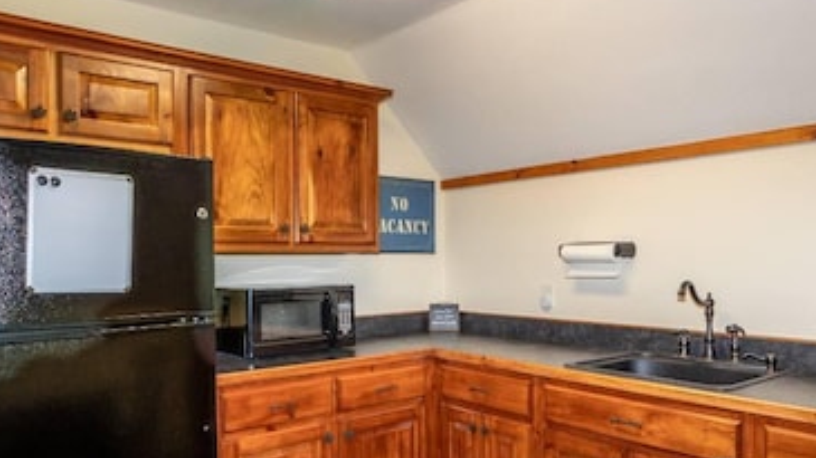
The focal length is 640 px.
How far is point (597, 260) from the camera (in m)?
2.971
